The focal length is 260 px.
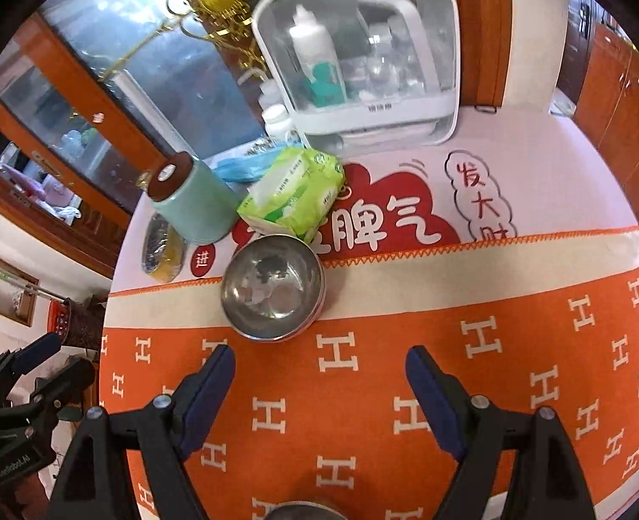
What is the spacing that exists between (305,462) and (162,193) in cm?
39.6

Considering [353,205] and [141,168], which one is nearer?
[353,205]

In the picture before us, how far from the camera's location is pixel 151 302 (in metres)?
0.40

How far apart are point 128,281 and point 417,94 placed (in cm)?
62.4

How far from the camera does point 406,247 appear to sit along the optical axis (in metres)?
0.32

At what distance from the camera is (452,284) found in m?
0.28

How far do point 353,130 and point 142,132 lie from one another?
47.4 cm

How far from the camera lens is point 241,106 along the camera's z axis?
464 mm

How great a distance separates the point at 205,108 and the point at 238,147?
0.12 m

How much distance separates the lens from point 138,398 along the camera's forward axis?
33.0 cm

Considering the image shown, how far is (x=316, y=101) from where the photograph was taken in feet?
1.06

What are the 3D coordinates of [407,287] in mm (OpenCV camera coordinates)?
(105, 32, 298)

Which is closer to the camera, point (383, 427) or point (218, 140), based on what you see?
point (383, 427)

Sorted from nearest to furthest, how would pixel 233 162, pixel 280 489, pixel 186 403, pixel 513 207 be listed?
pixel 186 403 < pixel 280 489 < pixel 513 207 < pixel 233 162

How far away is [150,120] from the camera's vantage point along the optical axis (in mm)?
361

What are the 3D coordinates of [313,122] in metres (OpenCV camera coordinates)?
(-0.009, -0.195, 0.332)

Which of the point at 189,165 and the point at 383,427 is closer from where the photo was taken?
the point at 383,427

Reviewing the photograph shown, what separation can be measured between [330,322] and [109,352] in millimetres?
477

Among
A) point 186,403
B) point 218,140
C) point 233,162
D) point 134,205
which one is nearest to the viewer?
point 186,403

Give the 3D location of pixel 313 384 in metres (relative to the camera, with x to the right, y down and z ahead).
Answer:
(-0.007, 0.144, 0.279)

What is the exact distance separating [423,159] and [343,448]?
0.42m

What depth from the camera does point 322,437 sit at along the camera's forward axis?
249mm

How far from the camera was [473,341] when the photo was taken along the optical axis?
0.818 ft
